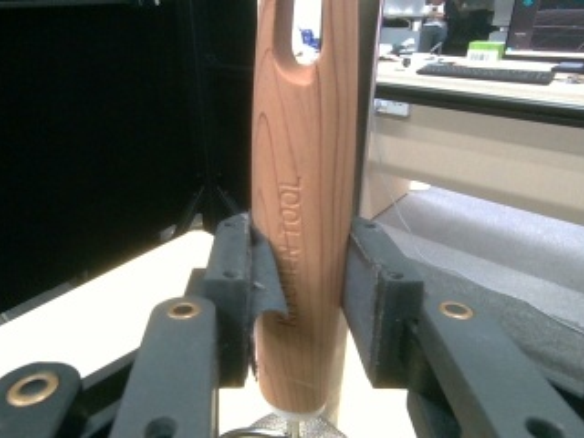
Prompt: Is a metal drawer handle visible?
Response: no

Prompt: Report the depth value at the wooden handle.
Response: about 9 centimetres

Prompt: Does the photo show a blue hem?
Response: no

Prompt: Depth of the spot at pixel [170, 146] from the viewer?
Response: about 138 centimetres

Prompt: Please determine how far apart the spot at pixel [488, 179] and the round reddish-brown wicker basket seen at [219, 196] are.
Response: can't see any round reddish-brown wicker basket

